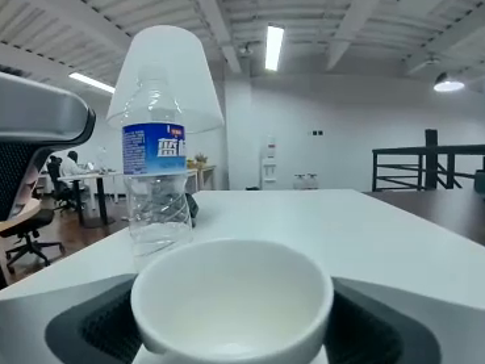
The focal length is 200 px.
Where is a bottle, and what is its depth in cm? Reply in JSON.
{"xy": [153, 130], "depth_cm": 15.9}
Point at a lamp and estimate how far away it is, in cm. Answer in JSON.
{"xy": [171, 49], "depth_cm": 28.3}
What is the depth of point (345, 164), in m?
3.597
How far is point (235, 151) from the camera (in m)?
3.769
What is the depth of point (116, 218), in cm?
275.6
